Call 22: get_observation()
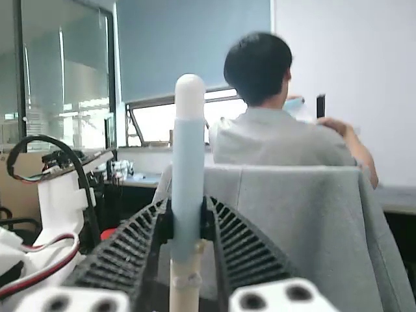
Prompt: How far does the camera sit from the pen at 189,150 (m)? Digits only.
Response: 0.125

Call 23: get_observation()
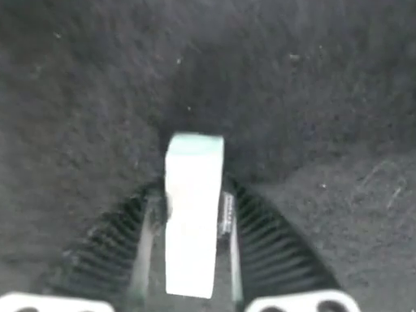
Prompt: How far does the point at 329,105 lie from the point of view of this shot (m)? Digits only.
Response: 0.111

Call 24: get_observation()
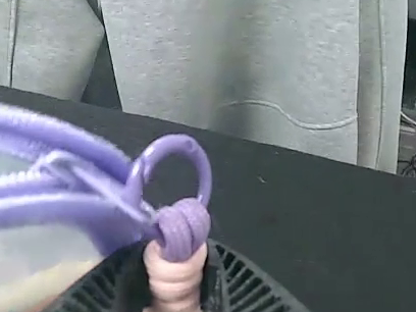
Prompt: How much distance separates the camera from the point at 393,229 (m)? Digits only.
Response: 0.298

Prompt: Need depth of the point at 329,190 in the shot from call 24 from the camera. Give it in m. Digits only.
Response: 0.320

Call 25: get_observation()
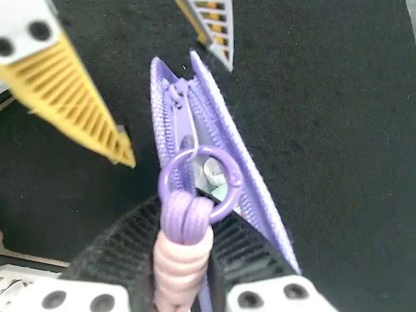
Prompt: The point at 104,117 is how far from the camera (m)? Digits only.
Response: 0.115

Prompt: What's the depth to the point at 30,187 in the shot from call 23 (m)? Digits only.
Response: 0.133

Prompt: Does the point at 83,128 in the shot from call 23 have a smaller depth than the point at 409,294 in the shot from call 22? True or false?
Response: True

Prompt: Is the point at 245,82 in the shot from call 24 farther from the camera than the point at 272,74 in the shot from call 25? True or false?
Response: True

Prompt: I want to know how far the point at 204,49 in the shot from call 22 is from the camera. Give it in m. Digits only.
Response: 2.026

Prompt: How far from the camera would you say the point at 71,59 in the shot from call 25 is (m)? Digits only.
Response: 0.094

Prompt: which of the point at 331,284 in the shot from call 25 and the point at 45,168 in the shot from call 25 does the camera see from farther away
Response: point at 331,284 in the shot from call 25

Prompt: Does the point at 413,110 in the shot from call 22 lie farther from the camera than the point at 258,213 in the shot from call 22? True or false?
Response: True

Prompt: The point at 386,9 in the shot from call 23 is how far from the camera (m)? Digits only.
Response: 0.095

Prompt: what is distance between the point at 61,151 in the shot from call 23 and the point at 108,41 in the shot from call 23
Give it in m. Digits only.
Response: 0.043

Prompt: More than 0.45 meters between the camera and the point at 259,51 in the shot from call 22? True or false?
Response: True

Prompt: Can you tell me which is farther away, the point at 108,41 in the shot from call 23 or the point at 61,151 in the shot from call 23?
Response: point at 61,151 in the shot from call 23

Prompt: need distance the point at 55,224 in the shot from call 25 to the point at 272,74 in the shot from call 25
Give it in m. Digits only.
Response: 0.265

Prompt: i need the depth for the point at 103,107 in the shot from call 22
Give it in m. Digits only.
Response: 2.577

